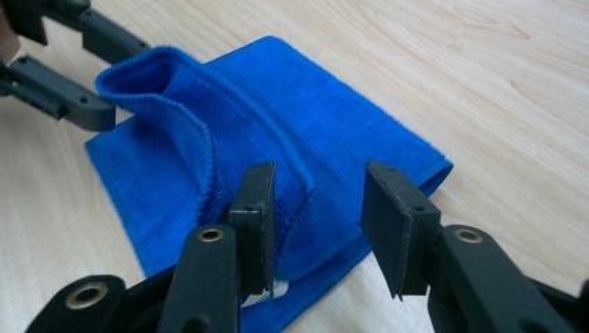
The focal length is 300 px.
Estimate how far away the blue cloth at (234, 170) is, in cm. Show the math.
Actual size: about 14.5 cm
Edge pixels: (102, 74), (358, 261)
Size in the image = sqrt((358 - 102)^2 + (261 - 74)^2) = 317 px
Distance = focal length * actual size / size in the image = 300 * 14.5 / 317 = 13.7 cm
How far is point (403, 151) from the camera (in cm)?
14.3
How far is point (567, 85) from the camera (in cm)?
19.0
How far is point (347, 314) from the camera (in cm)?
13.1
